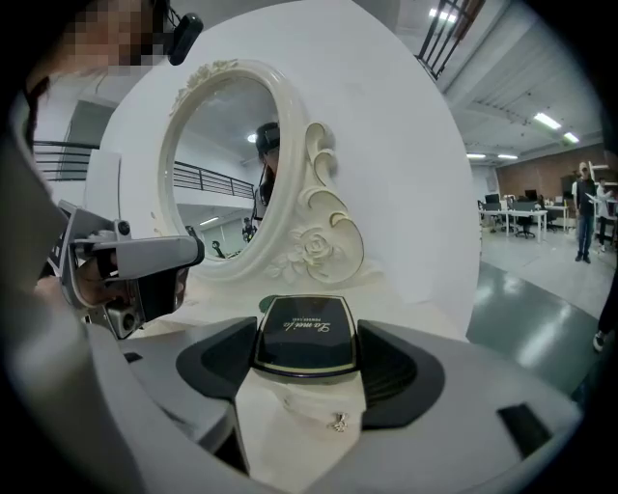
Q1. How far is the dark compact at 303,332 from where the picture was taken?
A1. 96mm.

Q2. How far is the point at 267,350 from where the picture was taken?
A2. 87mm.

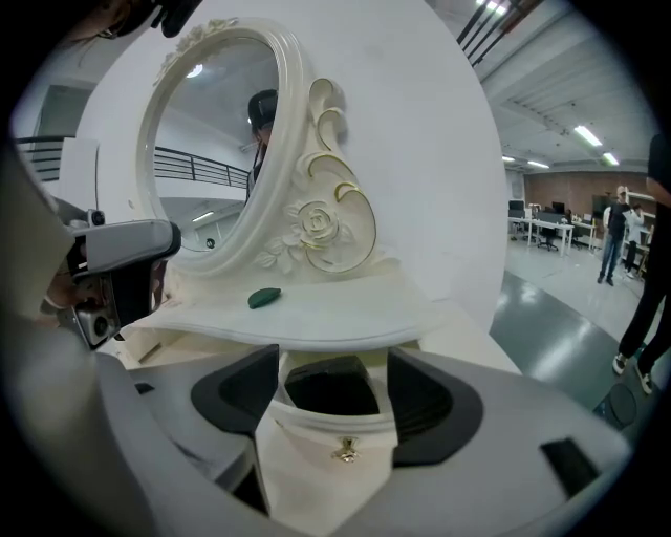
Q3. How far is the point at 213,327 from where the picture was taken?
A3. 172mm.

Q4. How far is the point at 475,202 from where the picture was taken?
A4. 210mm.

